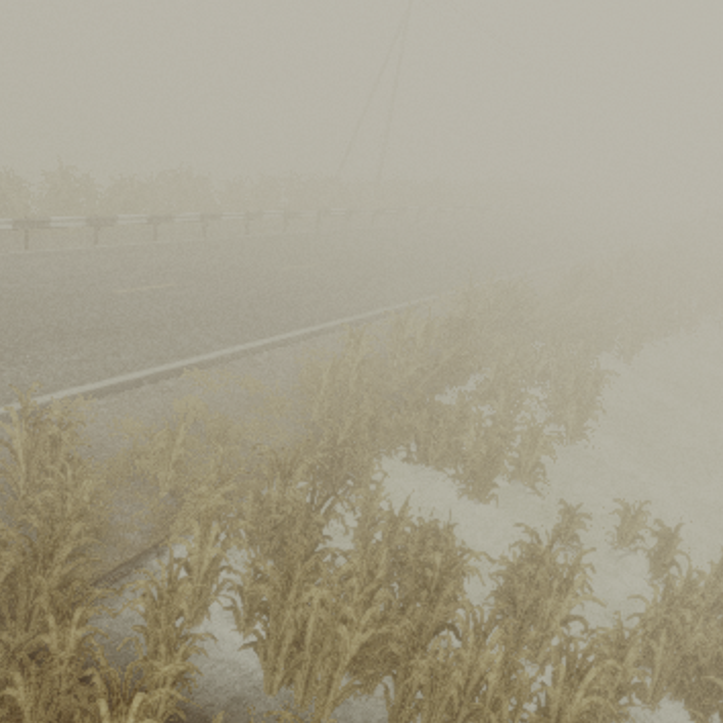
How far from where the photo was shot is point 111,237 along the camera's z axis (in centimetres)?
2148

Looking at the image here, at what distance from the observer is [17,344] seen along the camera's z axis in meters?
13.2

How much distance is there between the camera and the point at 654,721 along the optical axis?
26.9 ft

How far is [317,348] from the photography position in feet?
53.8

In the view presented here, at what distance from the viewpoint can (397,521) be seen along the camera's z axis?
369 inches

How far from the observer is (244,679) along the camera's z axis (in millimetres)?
7860

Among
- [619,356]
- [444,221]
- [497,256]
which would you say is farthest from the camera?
[444,221]

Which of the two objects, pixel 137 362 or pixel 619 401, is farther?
pixel 619 401

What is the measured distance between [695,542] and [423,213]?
27.9m

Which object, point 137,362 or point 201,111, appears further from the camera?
point 201,111

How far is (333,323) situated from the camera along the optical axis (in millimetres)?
17772

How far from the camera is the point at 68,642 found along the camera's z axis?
264 inches

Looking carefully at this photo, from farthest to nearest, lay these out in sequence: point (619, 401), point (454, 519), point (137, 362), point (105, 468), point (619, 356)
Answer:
point (619, 356) > point (619, 401) > point (137, 362) > point (454, 519) > point (105, 468)

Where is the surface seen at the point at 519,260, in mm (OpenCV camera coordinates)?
(7590, -4814, 30138)

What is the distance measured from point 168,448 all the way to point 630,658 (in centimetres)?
669

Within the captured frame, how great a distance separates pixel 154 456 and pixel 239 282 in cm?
969

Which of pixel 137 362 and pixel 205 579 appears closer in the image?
pixel 205 579

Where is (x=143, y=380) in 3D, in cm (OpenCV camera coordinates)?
(-408, 35, 1313)

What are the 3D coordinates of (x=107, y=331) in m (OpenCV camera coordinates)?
(-5.25, -0.65, 14.47)
